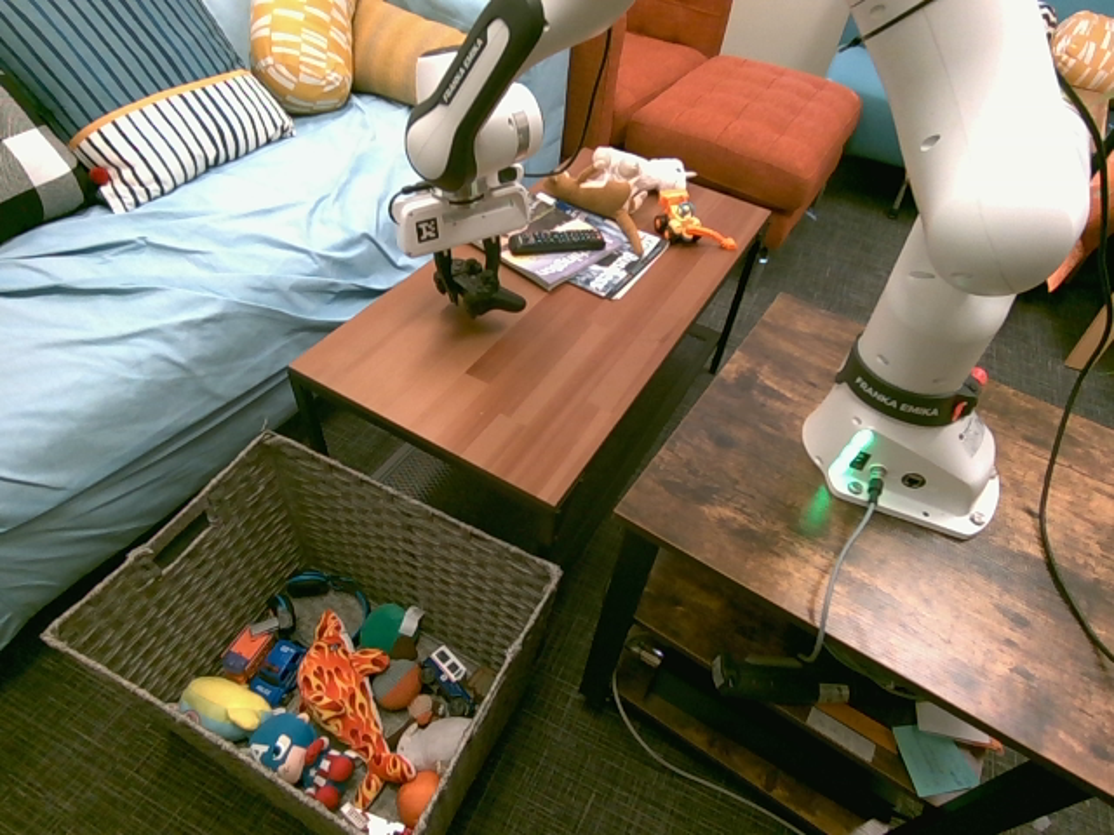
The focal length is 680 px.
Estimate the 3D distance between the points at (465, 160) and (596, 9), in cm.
20.4
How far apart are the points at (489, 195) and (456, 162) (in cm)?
19.8
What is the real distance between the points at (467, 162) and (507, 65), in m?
0.121
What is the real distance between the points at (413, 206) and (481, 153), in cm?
18.3
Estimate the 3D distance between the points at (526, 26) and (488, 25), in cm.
4.3
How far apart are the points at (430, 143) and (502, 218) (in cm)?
24.5
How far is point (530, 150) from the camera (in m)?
0.841
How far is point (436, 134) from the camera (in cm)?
74.5
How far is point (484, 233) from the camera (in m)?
0.990
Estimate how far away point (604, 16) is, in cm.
65.5
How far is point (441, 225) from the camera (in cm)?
94.8
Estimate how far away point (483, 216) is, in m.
0.973
